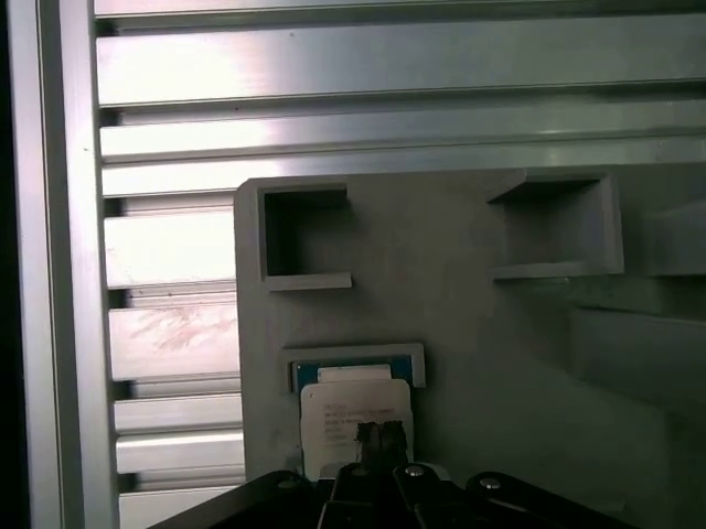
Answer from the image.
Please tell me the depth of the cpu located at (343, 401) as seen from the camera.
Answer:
Somewhere near 16.8 centimeters.
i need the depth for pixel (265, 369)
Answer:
Maybe 18.3 centimeters.
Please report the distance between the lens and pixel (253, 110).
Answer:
Depth: 19.4 centimeters.
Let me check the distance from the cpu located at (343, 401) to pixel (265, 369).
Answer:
Roughly 3.7 centimeters in a straight line.
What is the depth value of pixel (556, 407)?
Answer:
18.6 centimeters or so.
